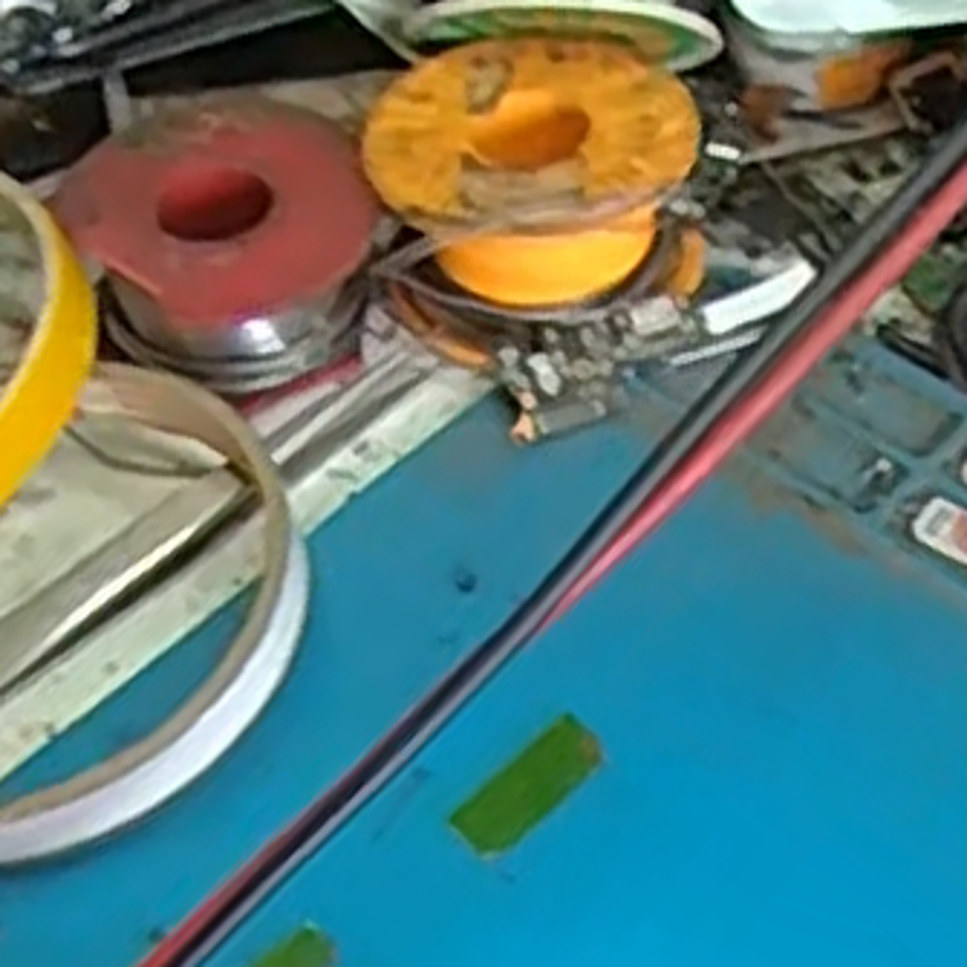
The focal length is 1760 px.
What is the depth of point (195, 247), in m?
0.275
